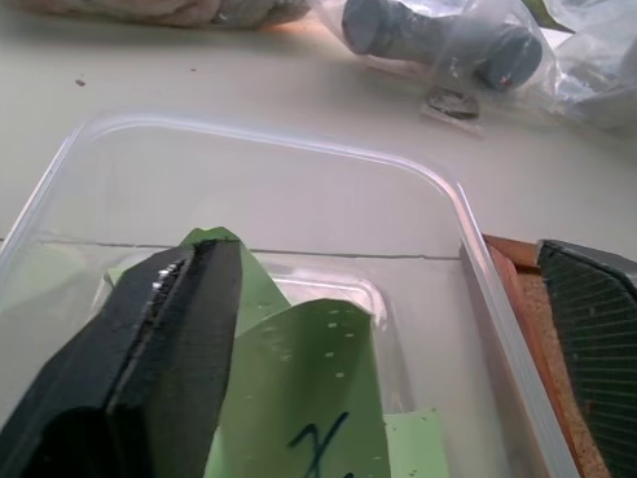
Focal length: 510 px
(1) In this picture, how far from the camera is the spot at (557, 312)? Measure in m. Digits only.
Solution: 0.095
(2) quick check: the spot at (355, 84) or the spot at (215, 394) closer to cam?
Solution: spot at (215, 394)
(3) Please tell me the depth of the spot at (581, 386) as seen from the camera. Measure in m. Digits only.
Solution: 0.084
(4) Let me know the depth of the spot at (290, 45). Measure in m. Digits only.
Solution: 0.421
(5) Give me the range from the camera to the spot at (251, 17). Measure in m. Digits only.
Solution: 0.406
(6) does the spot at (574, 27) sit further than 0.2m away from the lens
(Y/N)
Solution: Y
